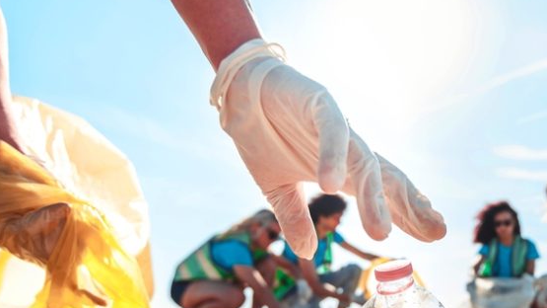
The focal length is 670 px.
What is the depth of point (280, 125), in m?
0.479
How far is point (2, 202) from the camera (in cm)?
48.5
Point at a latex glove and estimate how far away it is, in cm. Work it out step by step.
Pixel: (309, 149)
Opposite edges: (219, 68), (432, 240)
Span in the image = √((432 − 219)² + (240 − 68)²) = 274 px
Real span ≈ 19.3 cm
Depth = focal length × real span / span in the image = 670 × 19.3 / 274 = 47.2 cm
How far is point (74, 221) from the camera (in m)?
0.502
